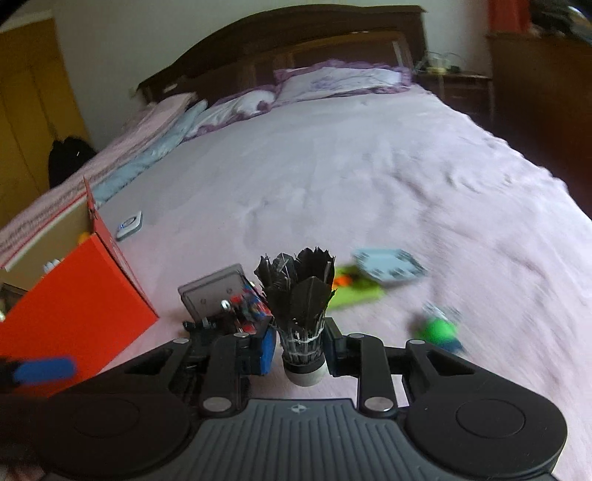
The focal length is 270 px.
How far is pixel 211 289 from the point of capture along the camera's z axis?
0.226m

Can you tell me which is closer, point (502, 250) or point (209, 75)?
point (502, 250)

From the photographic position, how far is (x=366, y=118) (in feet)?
2.384

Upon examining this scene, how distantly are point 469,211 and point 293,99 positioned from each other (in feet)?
4.211

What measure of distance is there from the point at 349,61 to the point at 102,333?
173.2 centimetres

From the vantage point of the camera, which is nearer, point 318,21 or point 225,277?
point 225,277

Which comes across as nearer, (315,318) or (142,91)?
(315,318)

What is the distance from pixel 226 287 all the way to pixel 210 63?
1959 mm

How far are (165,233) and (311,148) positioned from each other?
1.197ft

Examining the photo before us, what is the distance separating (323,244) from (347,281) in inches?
3.24

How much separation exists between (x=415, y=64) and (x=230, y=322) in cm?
177.6

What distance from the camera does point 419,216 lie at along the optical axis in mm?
301

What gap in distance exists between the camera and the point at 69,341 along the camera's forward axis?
0.192m

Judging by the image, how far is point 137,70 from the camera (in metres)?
1.568

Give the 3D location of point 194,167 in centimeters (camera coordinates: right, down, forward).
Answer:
(-31.2, -26.9, 74.9)

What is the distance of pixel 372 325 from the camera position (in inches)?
8.20

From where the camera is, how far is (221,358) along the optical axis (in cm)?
7.8

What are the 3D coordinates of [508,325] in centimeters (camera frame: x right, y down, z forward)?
(16.2, 5.3, 16.4)

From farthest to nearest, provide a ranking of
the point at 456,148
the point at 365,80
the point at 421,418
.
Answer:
the point at 365,80 → the point at 456,148 → the point at 421,418

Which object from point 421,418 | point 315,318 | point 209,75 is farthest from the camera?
point 209,75

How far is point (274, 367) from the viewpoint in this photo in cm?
19.8

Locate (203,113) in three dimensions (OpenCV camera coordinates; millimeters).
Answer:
(-588, -887, 1457)

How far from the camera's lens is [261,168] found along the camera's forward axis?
1.843ft
